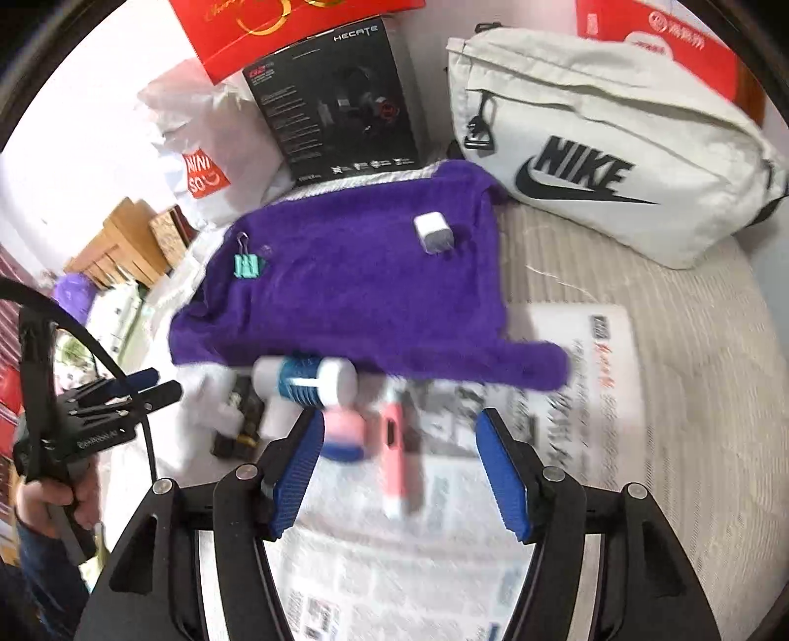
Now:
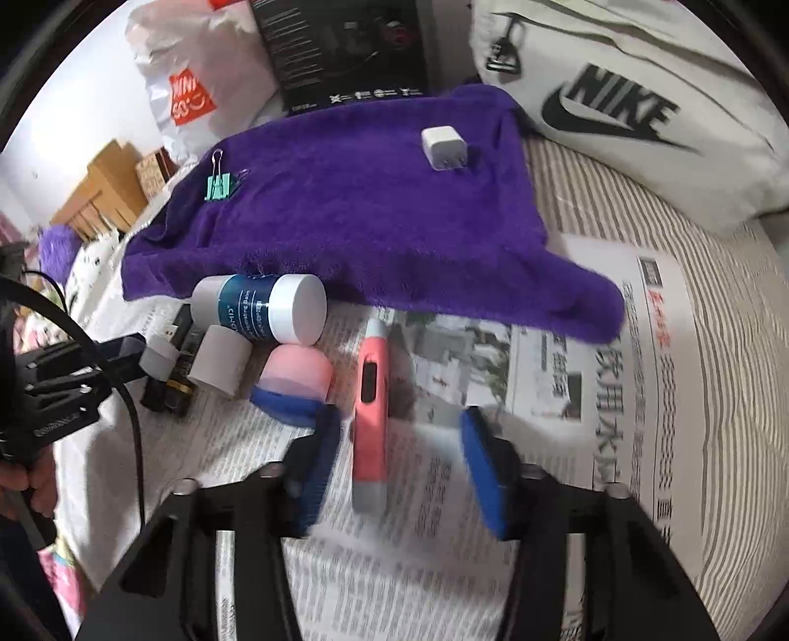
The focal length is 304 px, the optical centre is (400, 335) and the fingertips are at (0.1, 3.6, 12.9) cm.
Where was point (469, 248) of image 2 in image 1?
[451, 342]
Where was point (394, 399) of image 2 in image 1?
[408, 441]
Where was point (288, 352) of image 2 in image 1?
[334, 414]
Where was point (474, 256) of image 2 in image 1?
[455, 348]
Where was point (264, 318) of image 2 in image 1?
[314, 392]
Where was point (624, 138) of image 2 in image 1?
[586, 200]
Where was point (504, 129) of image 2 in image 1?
[481, 214]
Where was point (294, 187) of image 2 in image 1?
[314, 271]
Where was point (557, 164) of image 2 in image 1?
[531, 230]
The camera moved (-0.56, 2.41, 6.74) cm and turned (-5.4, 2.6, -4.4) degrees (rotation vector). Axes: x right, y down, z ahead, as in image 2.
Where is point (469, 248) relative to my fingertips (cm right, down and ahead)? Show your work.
In image 1: (451, 342)
Lens distortion: small
Without the rotation = (451, 342) rotated by (5.4, -2.6, 4.4) degrees = (437, 317)
Disparity in y = 317 - 248 = 69 px
Pixels from centre = 317 - 335 = -18 px
Depth = (focal length * move down - pixels from centre * move ahead) / disparity = (304 * 2.41 - (-18) * 6.74) / 69 = (732.64 - (-121.32)) / 69 = 853.96 / 69 = 12.4 cm
Right of the camera ≈ 2.9 cm
Down from the camera ≈ -3.7 cm
Offset = (right, down, depth) - fingertips = (2.9, -3.7, 12.4) - (0.1, 3.6, 12.9) = (2.8, -7.3, -0.5) cm
Between the fingers? no
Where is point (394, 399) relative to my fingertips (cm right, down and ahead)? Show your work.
In image 1: (408, 441)
Lens distortion: too large to triangulate
Depth by eye ≈ 13.6 cm
Right of the camera = (x - centre x) * depth / focal length = (394 - 400) * 13.6 / 304 = -0.3 cm
Down from the camera = (y - centre y) * depth / focal length = (399 - 335) * 13.6 / 304 = 2.9 cm
Offset = (right, down, depth) - fingertips = (-0.3, 2.9, 13.6) - (0.1, 3.6, 12.9) = (-0.4, -0.7, 0.7) cm
Between the fingers? maybe
